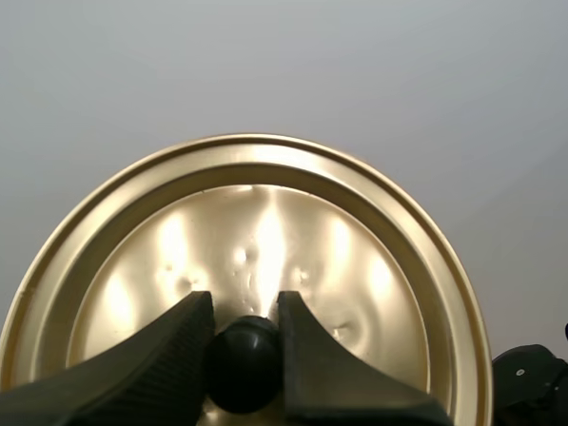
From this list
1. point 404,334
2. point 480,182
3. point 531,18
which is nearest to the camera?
point 404,334

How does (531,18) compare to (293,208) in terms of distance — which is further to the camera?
(531,18)

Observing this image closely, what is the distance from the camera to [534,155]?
0.459 m

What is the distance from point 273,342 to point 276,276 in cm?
3.2

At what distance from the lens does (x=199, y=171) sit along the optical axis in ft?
0.478

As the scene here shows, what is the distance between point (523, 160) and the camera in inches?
18.14

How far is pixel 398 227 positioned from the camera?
14.1 centimetres

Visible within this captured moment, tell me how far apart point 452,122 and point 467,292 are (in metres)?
0.363

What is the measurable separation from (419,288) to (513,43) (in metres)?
0.399

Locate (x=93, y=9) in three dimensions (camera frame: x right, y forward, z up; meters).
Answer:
(-0.197, 0.381, 0.212)

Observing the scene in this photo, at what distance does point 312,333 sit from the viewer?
87 mm

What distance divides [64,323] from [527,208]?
53.8 centimetres

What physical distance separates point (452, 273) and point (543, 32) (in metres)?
0.413

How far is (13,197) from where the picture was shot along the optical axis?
46.8 centimetres

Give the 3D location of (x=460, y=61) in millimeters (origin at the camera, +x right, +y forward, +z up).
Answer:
(199, 412, 171)

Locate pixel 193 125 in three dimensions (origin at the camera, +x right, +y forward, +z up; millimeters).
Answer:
(-106, 435, 102)

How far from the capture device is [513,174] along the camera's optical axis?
1.535 ft

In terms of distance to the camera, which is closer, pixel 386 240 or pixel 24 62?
pixel 386 240

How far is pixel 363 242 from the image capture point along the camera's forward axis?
0.486 ft

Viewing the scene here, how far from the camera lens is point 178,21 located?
0.388 m

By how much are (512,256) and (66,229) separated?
55.5cm

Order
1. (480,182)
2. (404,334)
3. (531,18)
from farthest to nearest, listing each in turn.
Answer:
1. (480,182)
2. (531,18)
3. (404,334)

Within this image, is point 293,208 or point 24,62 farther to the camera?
point 24,62
